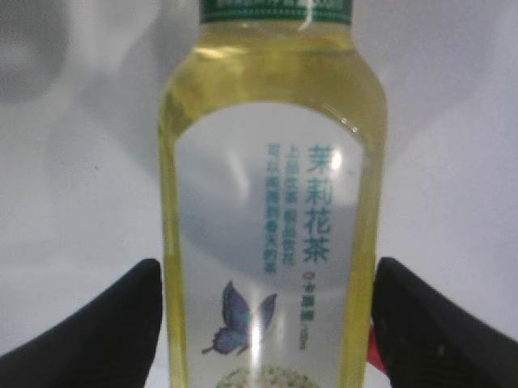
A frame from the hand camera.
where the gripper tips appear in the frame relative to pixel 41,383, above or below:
above
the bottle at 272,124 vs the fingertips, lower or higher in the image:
higher
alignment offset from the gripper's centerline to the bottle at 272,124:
right by 0.1 cm, up by 5.3 cm
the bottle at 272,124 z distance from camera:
8.6 cm
